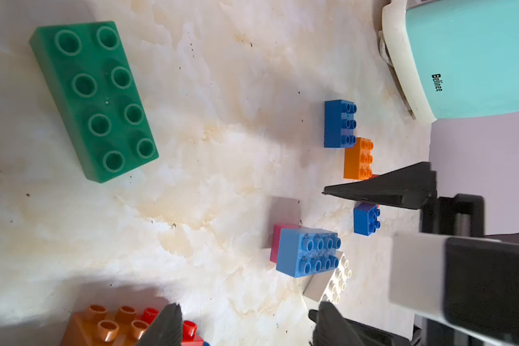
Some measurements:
- On a mirror-reversed display of this view, which side of the large green brick seen at 93,100 would the white brick seen at 333,281 show up on, right or left?
= left
- After turning the image 90 degrees counterclockwise, is the large green brick seen at 93,100 below or above the pink brick seen at 275,241?
= below
- If the camera's far clipping plane were pulled steadily inward, which of the pink brick seen at 275,241 or the large green brick seen at 93,100 would get clipped first?
= the pink brick
- Would the large green brick seen at 93,100 need a longer hook than the pink brick seen at 275,241 to pull it in to the camera?
= no
- If the gripper must move toward the white brick seen at 333,281, should it shift right or left in the camera image?
= right
- With y growing downward, would a filter keeping objects whose y is smaller than the y of the large green brick seen at 93,100 keep the white brick seen at 333,281?
= no
